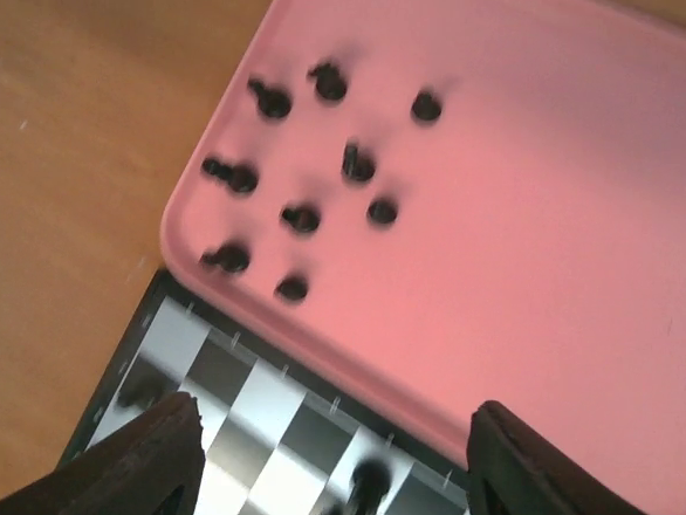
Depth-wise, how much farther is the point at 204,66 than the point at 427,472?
5.0 centimetres.
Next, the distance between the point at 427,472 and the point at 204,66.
25.7 centimetres.
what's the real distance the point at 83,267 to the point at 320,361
16.6 centimetres.
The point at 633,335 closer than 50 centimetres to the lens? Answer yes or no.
Yes.
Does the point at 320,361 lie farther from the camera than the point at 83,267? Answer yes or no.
No.
